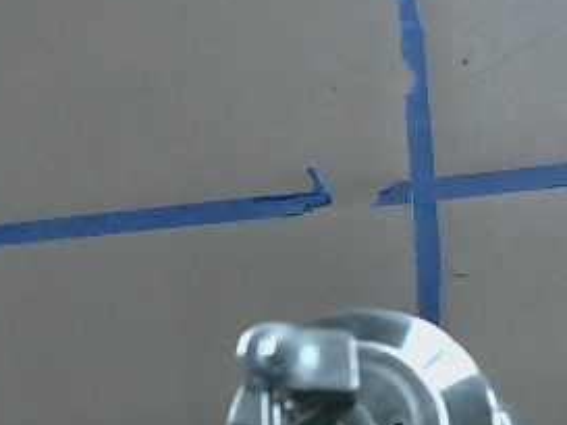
Input: depth from camera for the point at (360, 100)
Measure in mm. Leave out the unit.
Output: 401
Input: depth from camera for the point at (489, 191)
Measure in mm. Leave out the unit.
Output: 370
Input: depth from camera for the point at (289, 318)
Measure in mm. Leave out the unit.
Output: 364
Input: depth from camera for the point at (88, 249)
Measure in mm. Leave out the unit.
Output: 396
Input: depth from camera for the point at (59, 34)
Measure in mm. Leave out the unit.
Output: 451
Input: depth from camera for the point at (403, 222)
Measure in mm. Leave out the unit.
Output: 372
